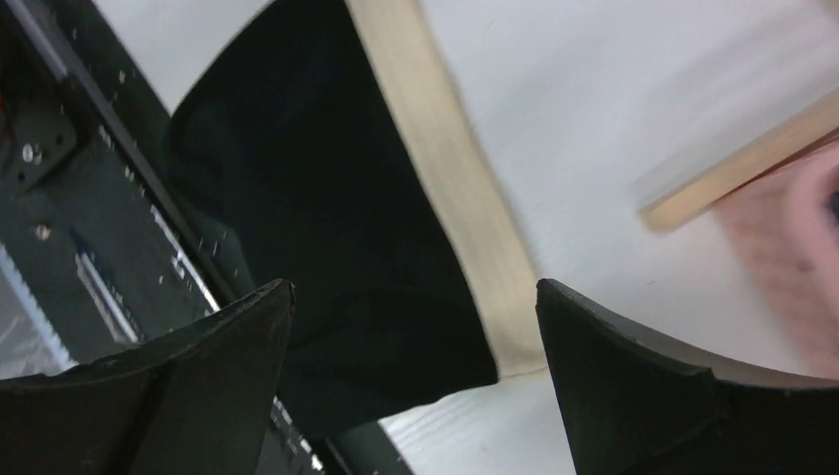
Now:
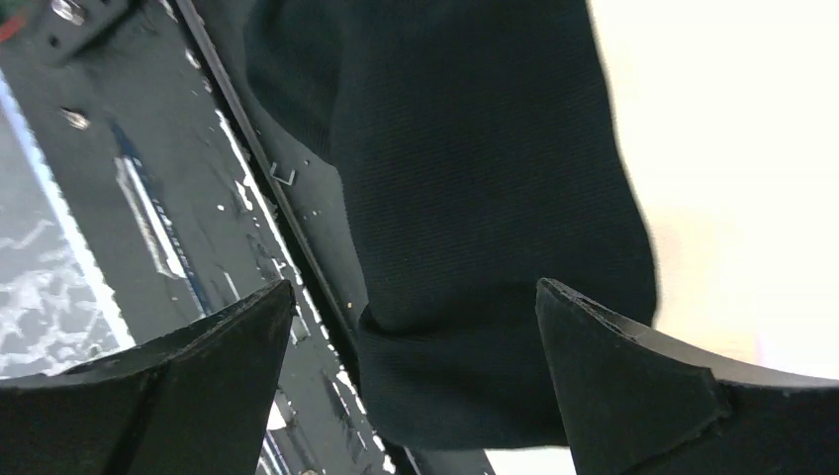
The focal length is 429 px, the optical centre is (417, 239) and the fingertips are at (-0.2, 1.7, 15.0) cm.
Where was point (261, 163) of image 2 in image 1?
[190, 241]
